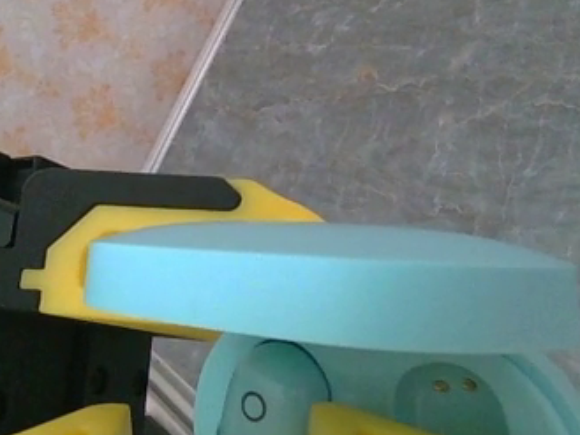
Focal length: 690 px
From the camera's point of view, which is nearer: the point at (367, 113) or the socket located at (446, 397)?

socket located at (446, 397)

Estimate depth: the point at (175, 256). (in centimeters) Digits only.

7.1

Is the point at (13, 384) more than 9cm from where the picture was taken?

yep

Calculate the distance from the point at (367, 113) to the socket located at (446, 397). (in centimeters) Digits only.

42.1

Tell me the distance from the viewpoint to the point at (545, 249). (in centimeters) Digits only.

40.1

